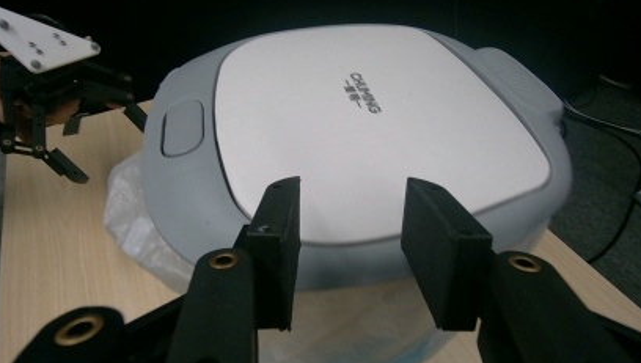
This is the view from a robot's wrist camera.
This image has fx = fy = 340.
- Along the viewing direction, how far away is point (468,51) in inches?
- Approx. 8.5 in.
- What's the distance from my viewpoint to the lid at (363,123) in inches?
- Approx. 6.6 in.
- how far away is point (167,47) from the camera in this shot
Use inches.
- Approx. 39.8 in.
- point (437,346) vs point (178,223), which is further away
- Point (437,346).
- Please tell me whether point (472,151) or point (49,63) is farther from the camera.
- Point (49,63).
- how far away is point (179,153) from the camera in this shot
Use inches.
- Approx. 6.2 in.
- If you stretched a string from point (472,151) straight to the lid at (363,123), how long would it be in inches?
- Approx. 2.0 in.
